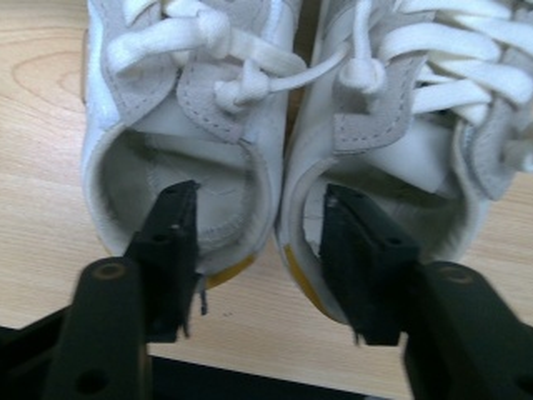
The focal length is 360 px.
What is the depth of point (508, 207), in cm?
15.7
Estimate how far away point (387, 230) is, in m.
0.079
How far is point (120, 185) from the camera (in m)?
0.109
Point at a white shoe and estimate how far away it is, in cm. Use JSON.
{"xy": [190, 59], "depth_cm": 7.0}
